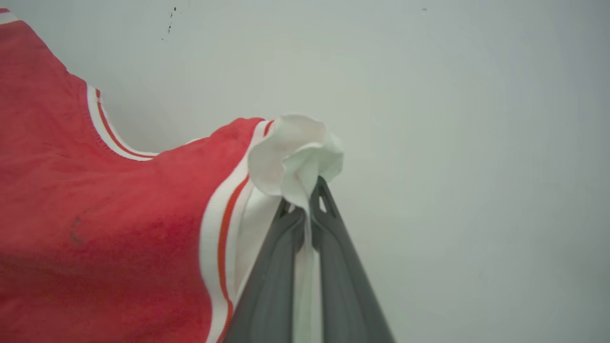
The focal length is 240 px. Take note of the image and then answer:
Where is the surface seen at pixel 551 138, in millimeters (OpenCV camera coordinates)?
(288, -33, 257)

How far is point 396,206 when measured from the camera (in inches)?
12.08

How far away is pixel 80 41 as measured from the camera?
1.203ft

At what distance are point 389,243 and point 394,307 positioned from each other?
9.0cm

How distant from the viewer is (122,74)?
0.364 meters

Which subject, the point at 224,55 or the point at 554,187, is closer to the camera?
the point at 554,187

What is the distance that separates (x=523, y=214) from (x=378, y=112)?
0.218 metres

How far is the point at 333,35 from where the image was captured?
34.3cm

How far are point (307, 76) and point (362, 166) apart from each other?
0.155 m

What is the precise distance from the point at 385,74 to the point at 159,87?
1.125 feet

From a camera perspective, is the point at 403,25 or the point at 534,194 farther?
the point at 403,25

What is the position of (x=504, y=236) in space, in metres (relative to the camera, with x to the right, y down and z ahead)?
(0.251, 0.086, 0.281)

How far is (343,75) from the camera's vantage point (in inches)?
13.33

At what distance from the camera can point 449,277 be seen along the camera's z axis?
0.972 ft

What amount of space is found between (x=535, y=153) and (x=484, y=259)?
144 millimetres

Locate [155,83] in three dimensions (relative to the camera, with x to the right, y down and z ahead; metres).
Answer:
(-0.233, -0.133, 0.361)

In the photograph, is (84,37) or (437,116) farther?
(84,37)

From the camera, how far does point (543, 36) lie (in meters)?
0.253

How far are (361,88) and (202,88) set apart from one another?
0.240 metres

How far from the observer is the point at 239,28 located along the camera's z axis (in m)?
0.356

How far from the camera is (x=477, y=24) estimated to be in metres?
0.282
